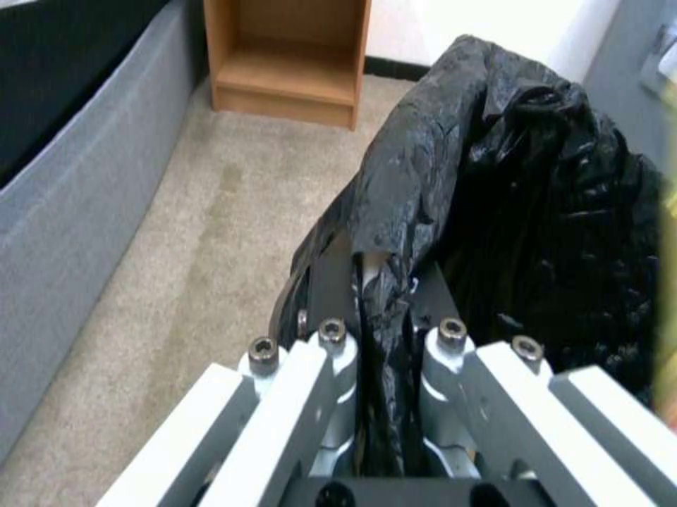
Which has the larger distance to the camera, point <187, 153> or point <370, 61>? point <370, 61>
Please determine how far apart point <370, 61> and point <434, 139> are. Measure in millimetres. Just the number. 1148
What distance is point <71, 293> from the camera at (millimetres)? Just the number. 482
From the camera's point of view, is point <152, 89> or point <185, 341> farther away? point <152, 89>
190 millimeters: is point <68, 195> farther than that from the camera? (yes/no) yes
